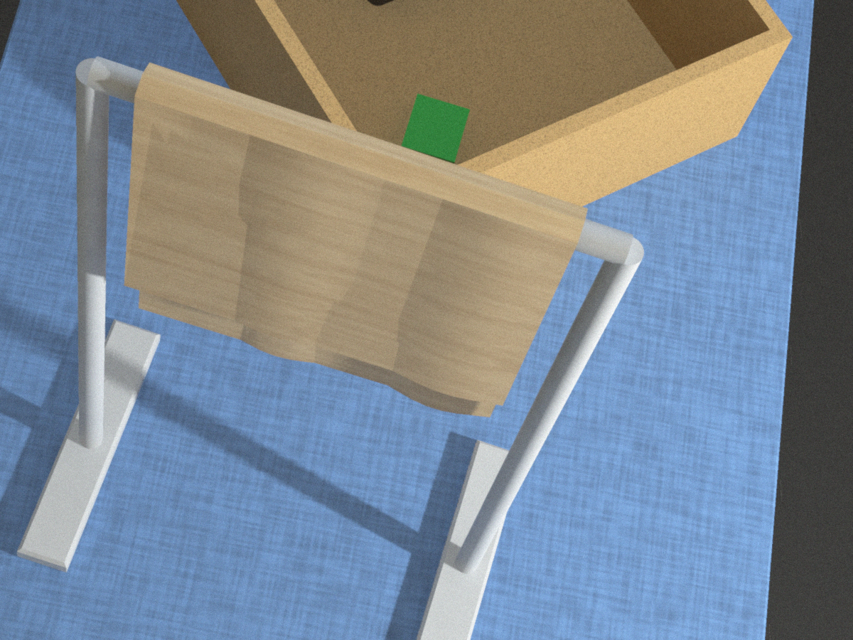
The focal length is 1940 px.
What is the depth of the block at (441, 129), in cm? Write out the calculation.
Real size ≈ 3.6 cm
Edges: (409, 120), (461, 136)
Size in pixels = sqrt((461 - 409)^2 + (136 - 120)^2) = 54 px
Distance from the camera = focal length * real size / size in pixels = 1940 * 3.6 / 54 = 129.3 cm
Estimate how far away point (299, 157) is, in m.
0.806
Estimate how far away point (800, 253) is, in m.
2.228
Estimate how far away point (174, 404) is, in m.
1.188
